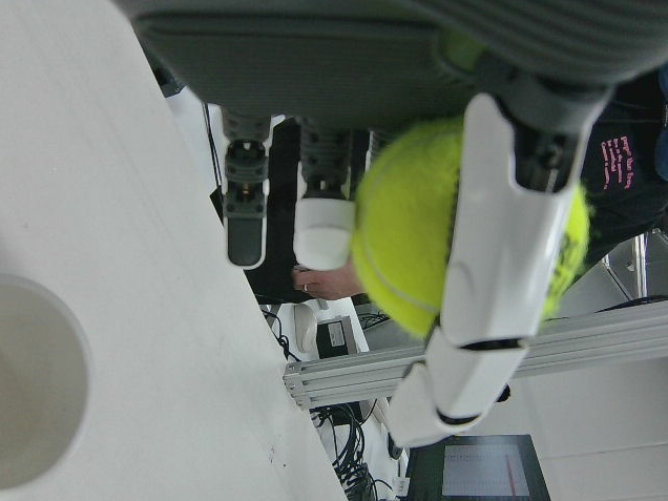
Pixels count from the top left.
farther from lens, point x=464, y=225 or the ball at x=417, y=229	The ball at x=417, y=229
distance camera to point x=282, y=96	4 inches
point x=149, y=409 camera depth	16 inches
